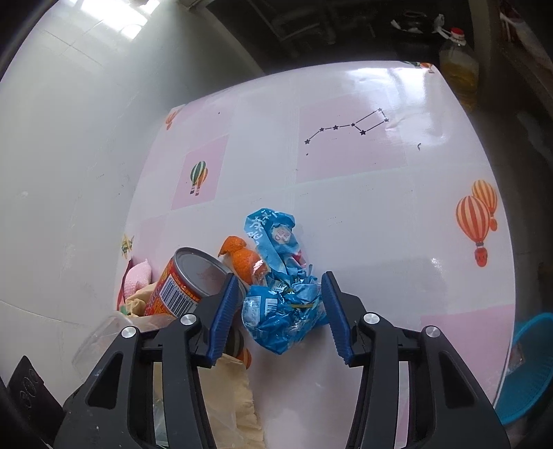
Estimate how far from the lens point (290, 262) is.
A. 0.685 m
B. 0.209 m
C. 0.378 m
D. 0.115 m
D

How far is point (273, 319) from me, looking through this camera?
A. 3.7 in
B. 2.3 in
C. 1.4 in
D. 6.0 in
A

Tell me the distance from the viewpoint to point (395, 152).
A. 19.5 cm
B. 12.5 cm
B

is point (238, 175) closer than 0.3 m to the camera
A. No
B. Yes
B

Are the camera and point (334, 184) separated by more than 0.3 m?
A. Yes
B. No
B

